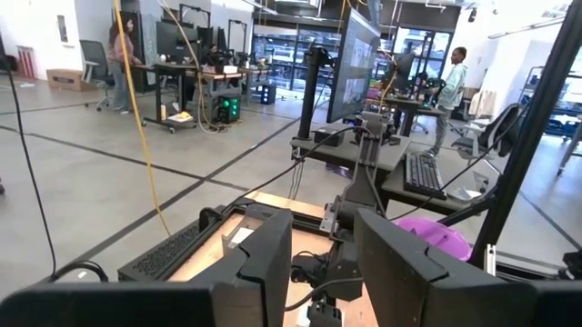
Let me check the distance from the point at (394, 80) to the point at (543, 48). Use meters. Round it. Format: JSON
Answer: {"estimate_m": 2.9}
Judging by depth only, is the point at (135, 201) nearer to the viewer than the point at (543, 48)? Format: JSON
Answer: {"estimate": true}
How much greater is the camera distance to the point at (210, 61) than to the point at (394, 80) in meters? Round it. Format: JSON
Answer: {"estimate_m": 1.4}
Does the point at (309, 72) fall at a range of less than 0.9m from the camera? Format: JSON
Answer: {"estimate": false}
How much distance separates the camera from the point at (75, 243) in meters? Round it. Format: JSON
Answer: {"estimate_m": 2.0}
